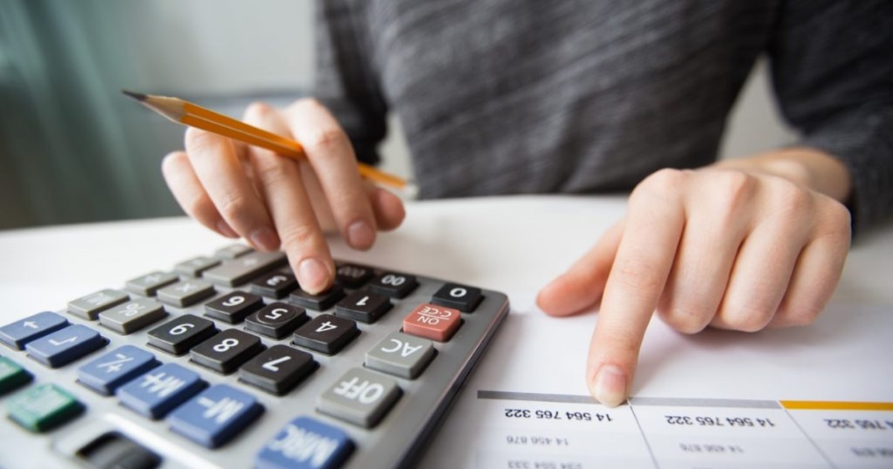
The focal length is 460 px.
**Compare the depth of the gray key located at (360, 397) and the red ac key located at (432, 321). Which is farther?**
The red ac key

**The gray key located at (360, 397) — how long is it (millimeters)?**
18 mm

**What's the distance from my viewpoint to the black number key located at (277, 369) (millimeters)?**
108 mm

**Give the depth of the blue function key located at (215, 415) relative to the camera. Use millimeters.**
96 mm

